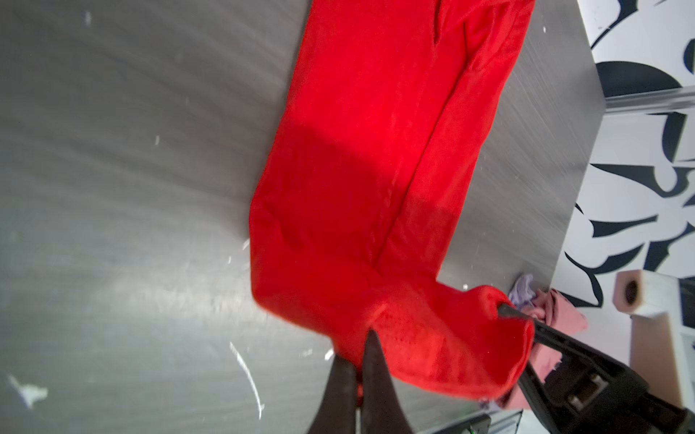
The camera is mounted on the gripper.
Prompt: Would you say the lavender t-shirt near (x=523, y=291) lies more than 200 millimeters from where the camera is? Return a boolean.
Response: true

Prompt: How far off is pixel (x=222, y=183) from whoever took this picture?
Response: around 165 millimeters

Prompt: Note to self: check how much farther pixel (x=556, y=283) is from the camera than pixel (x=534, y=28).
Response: around 264 millimeters

